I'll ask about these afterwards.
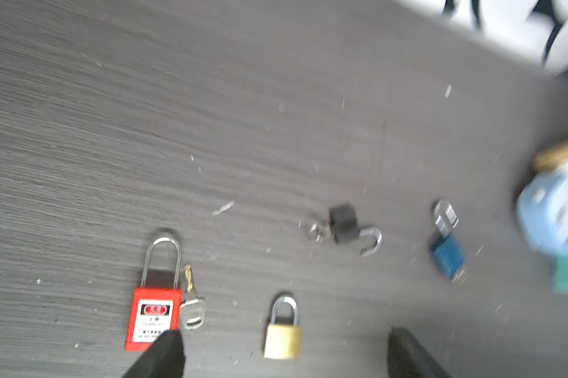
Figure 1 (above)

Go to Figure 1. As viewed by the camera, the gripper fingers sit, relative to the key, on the right.
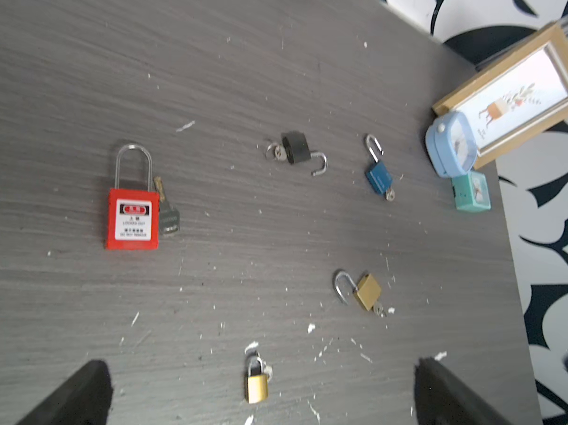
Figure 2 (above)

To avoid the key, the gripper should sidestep right.
